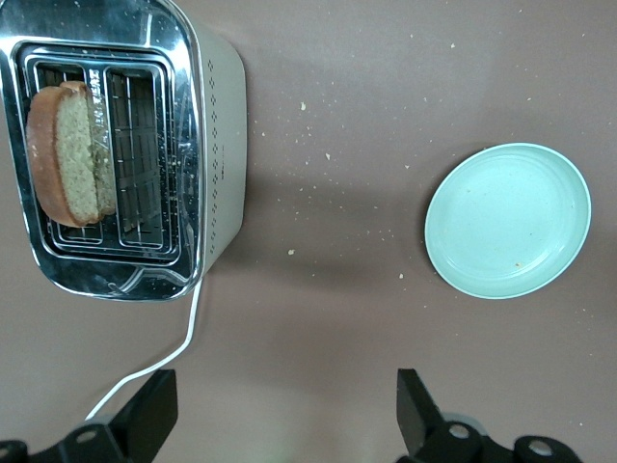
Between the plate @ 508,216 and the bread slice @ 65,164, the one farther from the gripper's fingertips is the plate.
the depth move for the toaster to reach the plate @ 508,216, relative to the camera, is farther
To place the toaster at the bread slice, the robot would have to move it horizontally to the left in the image.
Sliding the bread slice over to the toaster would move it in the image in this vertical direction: up.
